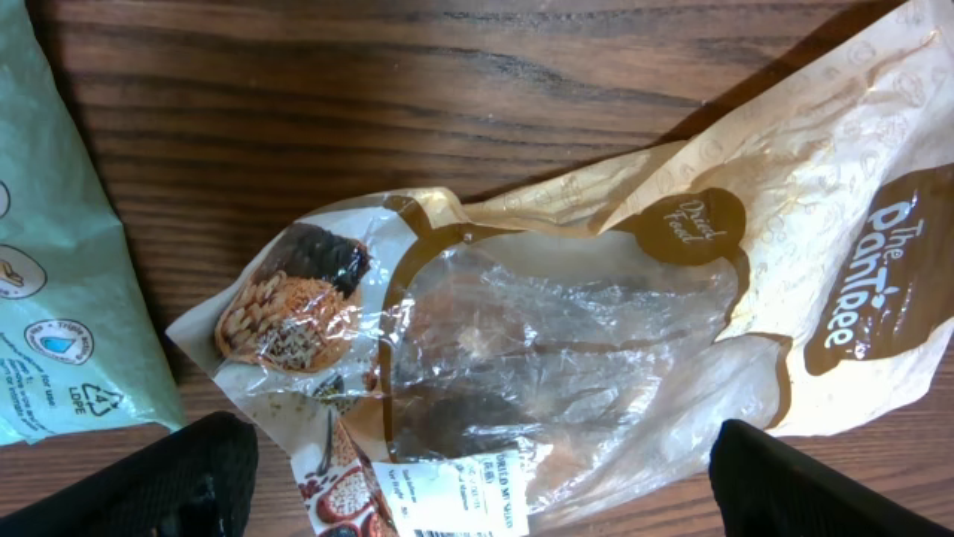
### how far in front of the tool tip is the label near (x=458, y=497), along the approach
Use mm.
16 mm

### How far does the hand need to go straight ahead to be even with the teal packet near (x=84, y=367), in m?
0.018 m

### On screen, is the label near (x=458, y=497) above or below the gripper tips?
below

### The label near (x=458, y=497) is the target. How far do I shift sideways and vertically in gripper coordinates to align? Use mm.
4 mm to the left, 36 mm down

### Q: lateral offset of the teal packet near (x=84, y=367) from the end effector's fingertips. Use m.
0.090 m to the left

